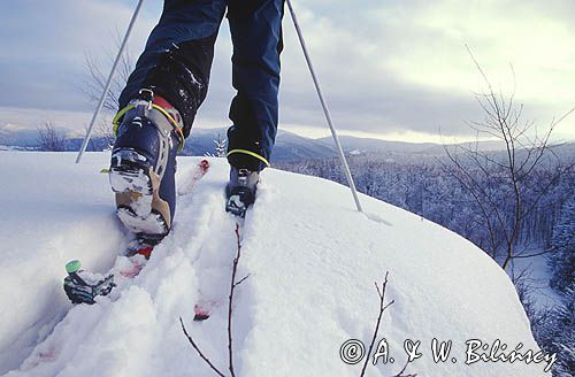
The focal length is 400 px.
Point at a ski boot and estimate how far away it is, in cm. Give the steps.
Position in the image: (146, 166)
Edge pixels: (144, 239), (148, 90)
Size in pixels = sqrt((148 - 144)^2 + (239 - 90)^2) = 149 px
Physical size ≈ 33.2 cm
Depth = focal length * physical size / size in pixels = 400 * 33.2 / 149 = 89.1 cm
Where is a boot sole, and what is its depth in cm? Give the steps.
Position in the image: (138, 195)
Edge pixels: (120, 149), (156, 238)
Size in pixels = sqrt((156 - 120)^2 + (238 - 149)^2) = 96 px
Physical size ≈ 20.9 cm
Depth = focal length * physical size / size in pixels = 400 * 20.9 / 96 = 87.1 cm
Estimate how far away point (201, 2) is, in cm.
99.8
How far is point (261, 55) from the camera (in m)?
1.14
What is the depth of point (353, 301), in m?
0.82
